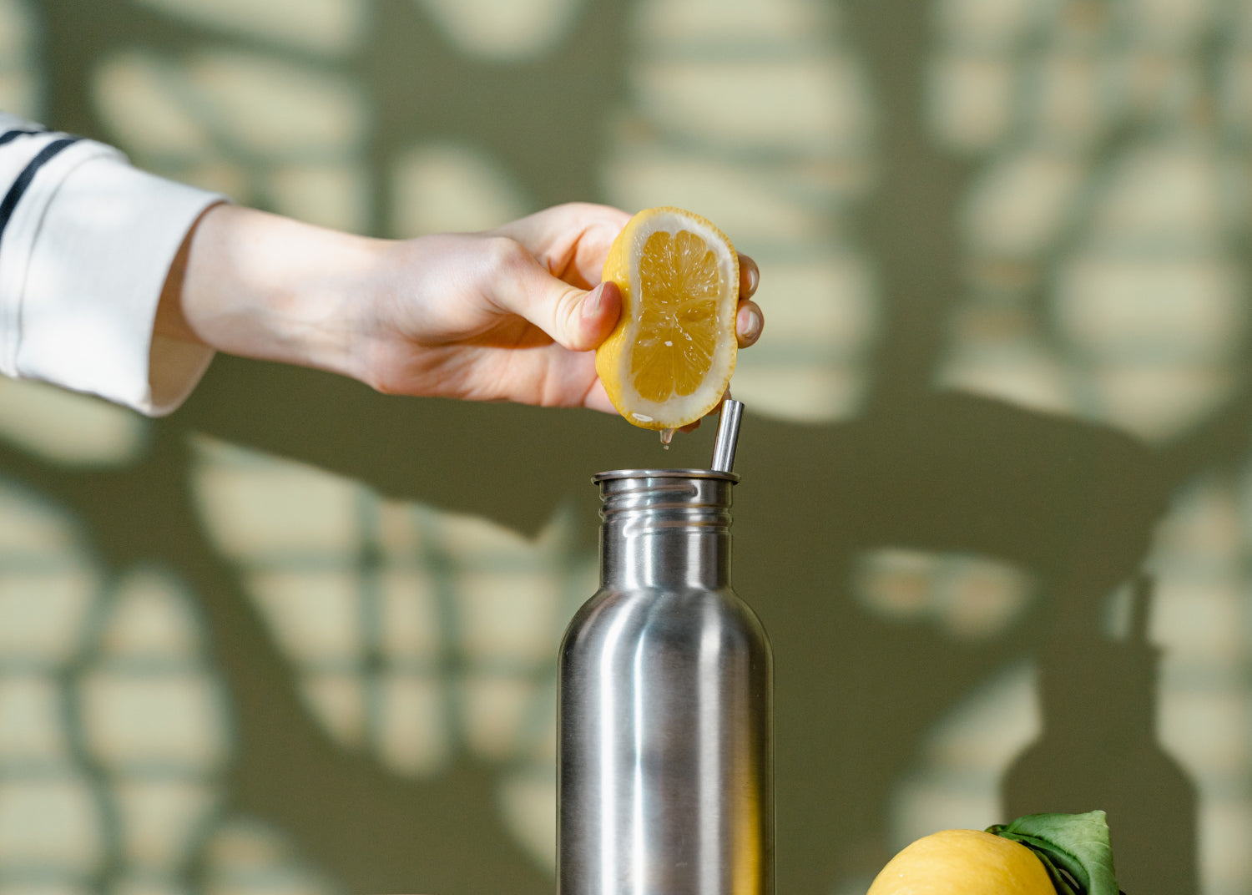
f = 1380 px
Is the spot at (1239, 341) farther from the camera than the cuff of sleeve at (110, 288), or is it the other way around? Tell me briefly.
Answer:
It's the spot at (1239, 341).
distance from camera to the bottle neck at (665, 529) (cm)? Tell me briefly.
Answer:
45.5cm.
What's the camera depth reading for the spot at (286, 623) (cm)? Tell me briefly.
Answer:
It's roughly 59.0cm from the lens.
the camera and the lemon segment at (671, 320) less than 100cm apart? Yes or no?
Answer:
yes
